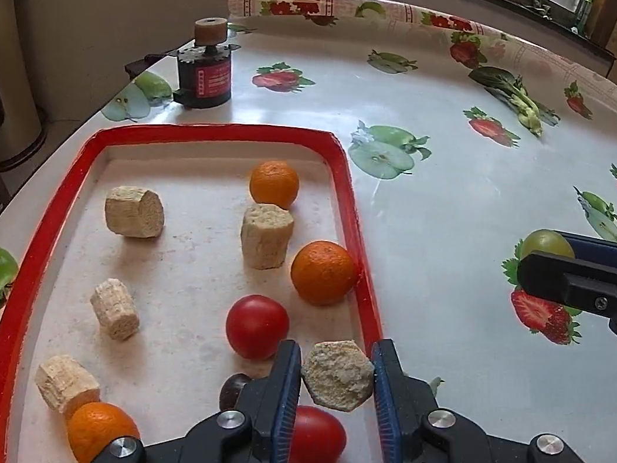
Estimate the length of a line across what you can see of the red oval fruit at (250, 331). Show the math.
Real size ≈ 3.2 cm
Endpoints: (236, 352), (273, 300)
Size in pixels = √((273 - 236)² + (352 - 300)²) = 64 px
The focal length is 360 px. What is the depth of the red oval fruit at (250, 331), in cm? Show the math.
Depth = focal length · real size / size in pixels = 360 · 3.2 / 64 = 18.0 cm
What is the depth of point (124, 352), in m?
0.17
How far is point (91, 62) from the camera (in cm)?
126.4
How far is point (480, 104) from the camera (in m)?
0.45
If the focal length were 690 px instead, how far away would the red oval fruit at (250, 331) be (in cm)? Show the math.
Depth = focal length · real size / size in pixels = 690 · 3.2 / 64 = 34.5 cm
